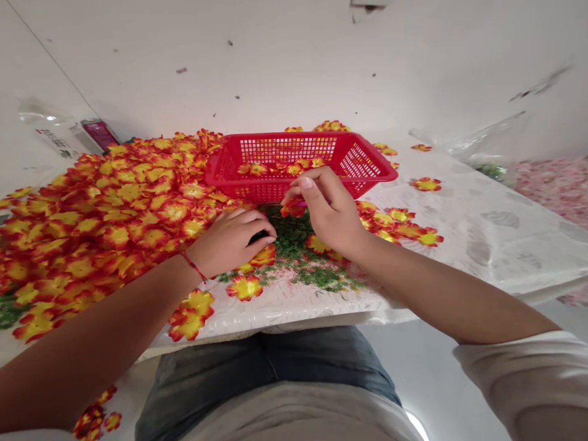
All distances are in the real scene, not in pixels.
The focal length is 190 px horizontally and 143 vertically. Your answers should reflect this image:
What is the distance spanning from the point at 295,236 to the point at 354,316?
0.978ft

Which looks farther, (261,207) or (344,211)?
(261,207)

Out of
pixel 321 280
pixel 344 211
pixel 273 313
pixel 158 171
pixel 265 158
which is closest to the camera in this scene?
pixel 344 211

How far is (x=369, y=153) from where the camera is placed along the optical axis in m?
0.425

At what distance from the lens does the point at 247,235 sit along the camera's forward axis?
27.5 cm

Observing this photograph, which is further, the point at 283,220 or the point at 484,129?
the point at 484,129

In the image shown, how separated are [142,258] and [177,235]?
0.067 metres

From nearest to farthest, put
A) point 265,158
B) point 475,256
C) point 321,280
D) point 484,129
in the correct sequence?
point 321,280
point 475,256
point 265,158
point 484,129

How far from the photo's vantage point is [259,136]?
47.0 centimetres

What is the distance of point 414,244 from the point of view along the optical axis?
38.1 centimetres

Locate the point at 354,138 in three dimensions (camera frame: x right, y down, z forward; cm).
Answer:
(13.7, -25.9, 48.0)

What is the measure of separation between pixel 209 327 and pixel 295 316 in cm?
11.6

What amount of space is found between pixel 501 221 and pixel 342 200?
1.374ft

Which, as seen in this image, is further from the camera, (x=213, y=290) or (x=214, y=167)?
(x=214, y=167)

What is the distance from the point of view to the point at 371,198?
47.0 cm

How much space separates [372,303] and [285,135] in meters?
0.502

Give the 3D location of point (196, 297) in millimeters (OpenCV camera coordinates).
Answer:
(-142, 149, 260)

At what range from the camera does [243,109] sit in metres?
0.570

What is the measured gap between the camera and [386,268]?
10.08 inches

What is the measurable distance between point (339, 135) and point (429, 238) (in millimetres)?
363

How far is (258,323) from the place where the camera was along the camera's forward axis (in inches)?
10.22

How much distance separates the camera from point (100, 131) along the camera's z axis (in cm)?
45.6

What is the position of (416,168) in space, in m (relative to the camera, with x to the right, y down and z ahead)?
(0.318, -0.185, 0.571)
